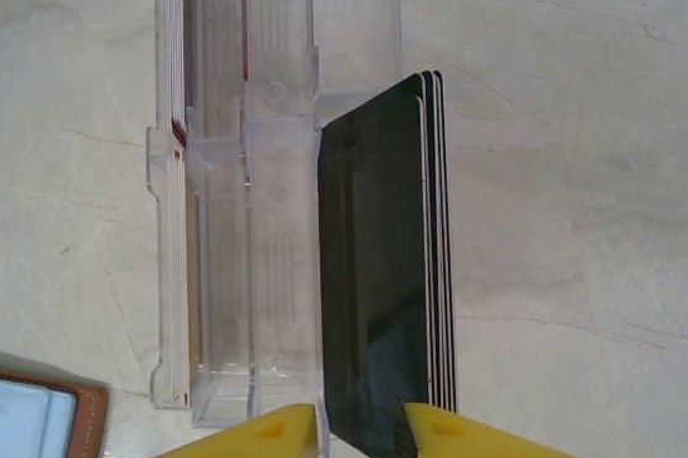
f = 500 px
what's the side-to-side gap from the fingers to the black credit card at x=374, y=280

Approximately 0.4 cm right.

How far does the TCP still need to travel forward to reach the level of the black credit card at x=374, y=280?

Approx. 3.3 cm.

